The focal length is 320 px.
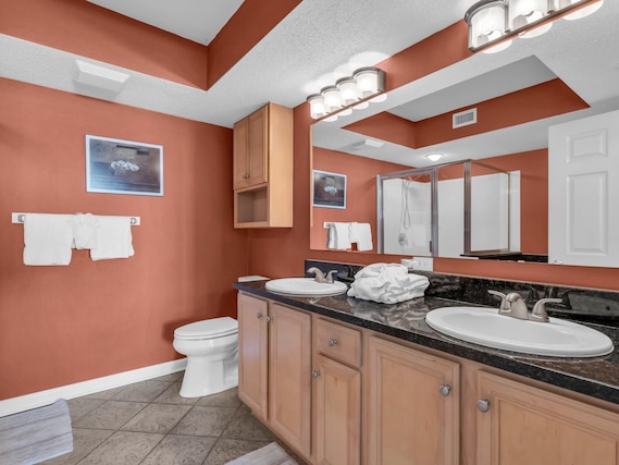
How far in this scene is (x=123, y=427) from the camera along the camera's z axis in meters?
2.01

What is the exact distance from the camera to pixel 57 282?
2335mm

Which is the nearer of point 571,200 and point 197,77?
point 571,200

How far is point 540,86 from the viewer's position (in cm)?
128

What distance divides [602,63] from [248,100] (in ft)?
6.79

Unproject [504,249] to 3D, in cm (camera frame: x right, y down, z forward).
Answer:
(85, 8, 135)

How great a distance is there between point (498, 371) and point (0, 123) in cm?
306

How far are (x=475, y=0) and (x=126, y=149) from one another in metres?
2.53

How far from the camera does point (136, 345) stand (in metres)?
2.64

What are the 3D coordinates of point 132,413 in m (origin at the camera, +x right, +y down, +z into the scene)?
(-1.19, 1.21, 2.17)

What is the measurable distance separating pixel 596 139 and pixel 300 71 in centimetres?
155

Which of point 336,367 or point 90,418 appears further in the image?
point 90,418

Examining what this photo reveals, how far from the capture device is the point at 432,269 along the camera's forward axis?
1642mm

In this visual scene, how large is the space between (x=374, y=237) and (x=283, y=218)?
863mm

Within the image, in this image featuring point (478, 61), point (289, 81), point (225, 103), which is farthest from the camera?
point (225, 103)

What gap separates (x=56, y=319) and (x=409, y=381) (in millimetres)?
2491

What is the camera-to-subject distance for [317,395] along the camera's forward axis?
1477 mm

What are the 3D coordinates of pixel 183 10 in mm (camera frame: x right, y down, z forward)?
(-774, -1369, 1981)

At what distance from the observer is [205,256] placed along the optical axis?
3000 millimetres

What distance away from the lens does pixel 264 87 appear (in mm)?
2217

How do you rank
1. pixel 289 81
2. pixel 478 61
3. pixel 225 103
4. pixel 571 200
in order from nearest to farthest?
1. pixel 571 200
2. pixel 478 61
3. pixel 289 81
4. pixel 225 103

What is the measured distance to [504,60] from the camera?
1382 millimetres

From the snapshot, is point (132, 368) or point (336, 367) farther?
point (132, 368)
